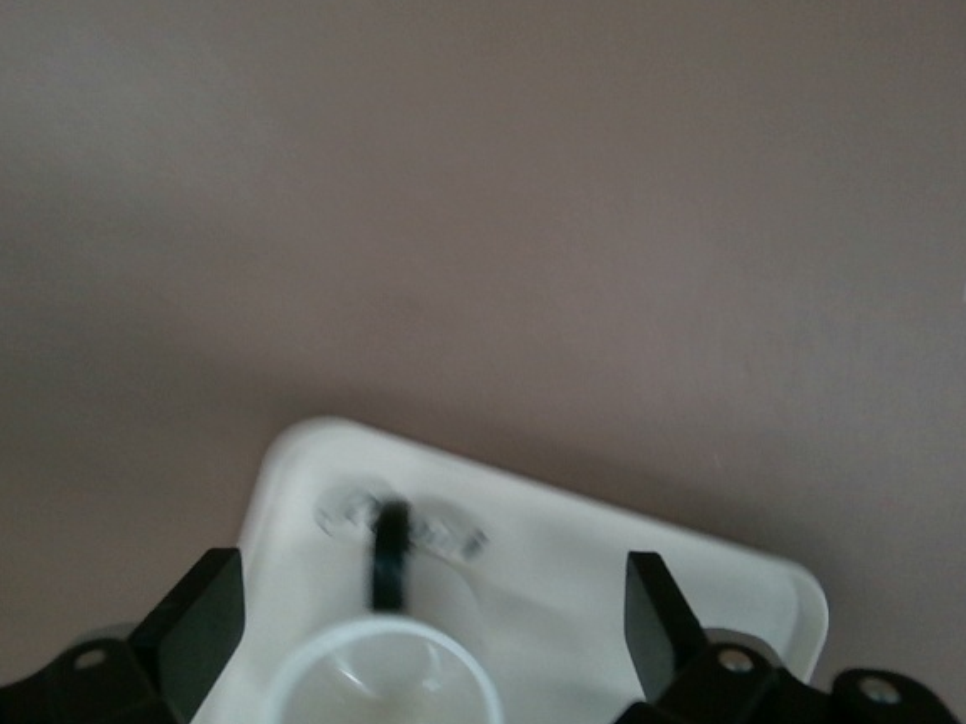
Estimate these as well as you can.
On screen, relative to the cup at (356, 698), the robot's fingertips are higher.
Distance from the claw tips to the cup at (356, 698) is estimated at 16.6cm.
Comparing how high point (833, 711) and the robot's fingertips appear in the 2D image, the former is lower.
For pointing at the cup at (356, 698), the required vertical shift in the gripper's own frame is down.
